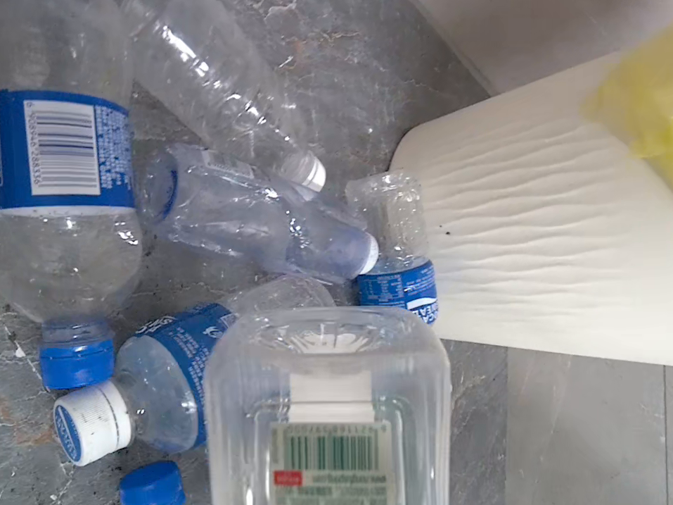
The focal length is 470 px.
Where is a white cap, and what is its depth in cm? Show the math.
Location: (92, 424)
Endpoints: (78, 389), (106, 454)
Apparent size = √((106 - 78)² + (454 - 389)²) = 71 px
Actual size ≈ 2.9 cm
Depth = focal length × actual size / apparent size = 470 × 2.9 / 71 = 19.2 cm
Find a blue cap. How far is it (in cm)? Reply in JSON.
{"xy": [148, 489], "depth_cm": 22.9}
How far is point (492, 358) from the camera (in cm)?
64.5
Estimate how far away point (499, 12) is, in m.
0.564
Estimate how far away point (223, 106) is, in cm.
27.6
